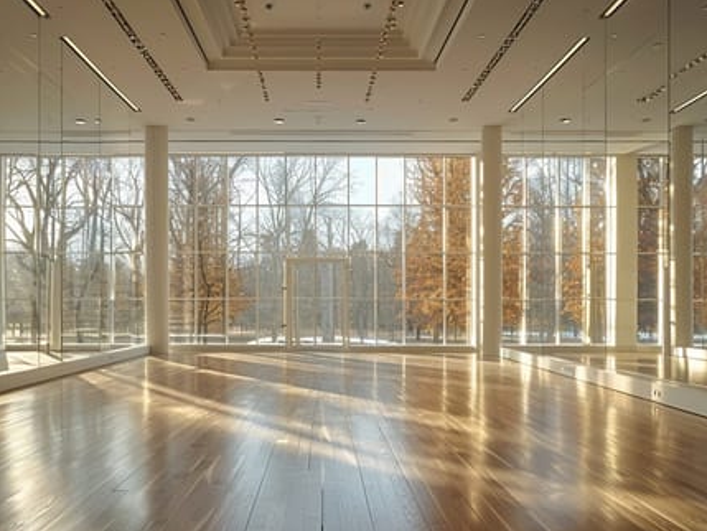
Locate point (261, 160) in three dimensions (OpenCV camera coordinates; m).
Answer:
(-2.51, -2.84, 20.12)

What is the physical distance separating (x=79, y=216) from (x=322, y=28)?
5.30 meters

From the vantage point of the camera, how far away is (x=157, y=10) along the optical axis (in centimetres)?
1013

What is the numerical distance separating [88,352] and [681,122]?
10209 mm

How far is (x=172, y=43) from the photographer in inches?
451

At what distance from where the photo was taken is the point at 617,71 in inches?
453

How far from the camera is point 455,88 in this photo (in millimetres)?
14029

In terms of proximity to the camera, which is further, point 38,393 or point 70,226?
point 70,226

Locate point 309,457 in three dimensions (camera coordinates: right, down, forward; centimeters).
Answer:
(-33, 141, 551)

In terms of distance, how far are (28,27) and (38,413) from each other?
19.0ft

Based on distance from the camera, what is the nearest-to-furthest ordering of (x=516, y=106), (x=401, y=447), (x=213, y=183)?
1. (x=401, y=447)
2. (x=516, y=106)
3. (x=213, y=183)

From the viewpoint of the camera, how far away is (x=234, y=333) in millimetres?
19860

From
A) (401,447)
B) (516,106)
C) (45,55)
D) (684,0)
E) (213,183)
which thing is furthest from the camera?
(213,183)

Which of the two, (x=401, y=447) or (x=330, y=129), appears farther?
(x=330, y=129)

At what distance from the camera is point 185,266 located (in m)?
19.8

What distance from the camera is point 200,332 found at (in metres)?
19.7

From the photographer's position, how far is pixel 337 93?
14.3 m

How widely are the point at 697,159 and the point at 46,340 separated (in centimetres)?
952

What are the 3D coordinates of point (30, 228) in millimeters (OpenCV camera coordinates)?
(-4862, -558, 11049)

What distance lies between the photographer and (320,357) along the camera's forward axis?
17.2 m

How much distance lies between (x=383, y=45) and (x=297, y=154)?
327 inches

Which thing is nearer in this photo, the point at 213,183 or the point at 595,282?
the point at 595,282

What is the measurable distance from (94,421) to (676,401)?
6.39 m
